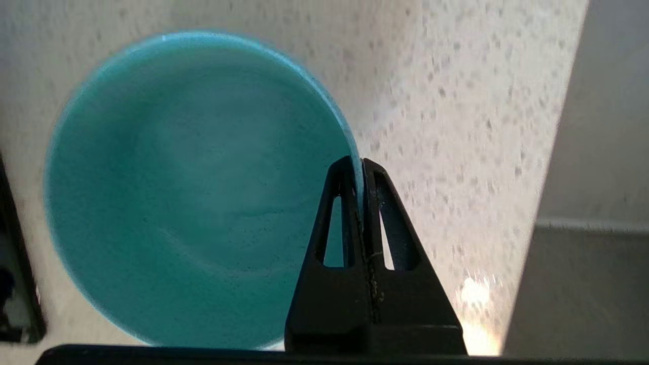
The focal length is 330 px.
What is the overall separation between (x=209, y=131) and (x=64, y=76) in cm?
7.4

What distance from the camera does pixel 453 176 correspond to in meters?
0.157

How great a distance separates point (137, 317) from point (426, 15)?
177 millimetres

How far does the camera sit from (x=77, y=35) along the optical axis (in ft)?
0.490

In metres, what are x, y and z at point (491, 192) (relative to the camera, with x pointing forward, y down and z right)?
(0.158, 0.005, 0.081)

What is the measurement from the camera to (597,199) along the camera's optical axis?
31.7 centimetres

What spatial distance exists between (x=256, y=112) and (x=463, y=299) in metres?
0.145

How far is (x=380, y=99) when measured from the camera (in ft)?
0.492

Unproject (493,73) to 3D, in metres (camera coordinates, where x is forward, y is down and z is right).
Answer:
(0.143, -0.048, 0.075)

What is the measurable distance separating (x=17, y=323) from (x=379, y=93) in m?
0.267

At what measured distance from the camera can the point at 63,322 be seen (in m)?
0.210

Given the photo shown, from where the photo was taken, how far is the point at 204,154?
0.161 meters

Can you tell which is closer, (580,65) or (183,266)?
(183,266)

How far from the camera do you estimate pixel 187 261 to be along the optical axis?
0.539ft

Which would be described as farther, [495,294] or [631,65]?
[631,65]

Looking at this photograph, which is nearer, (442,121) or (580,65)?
(442,121)

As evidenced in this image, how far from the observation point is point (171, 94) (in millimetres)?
148

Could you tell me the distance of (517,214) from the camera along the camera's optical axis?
0.160 metres

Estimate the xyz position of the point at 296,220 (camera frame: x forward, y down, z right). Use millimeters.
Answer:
(165, 19, -14)

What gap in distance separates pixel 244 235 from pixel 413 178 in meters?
0.090

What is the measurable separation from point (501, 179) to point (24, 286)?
0.918ft
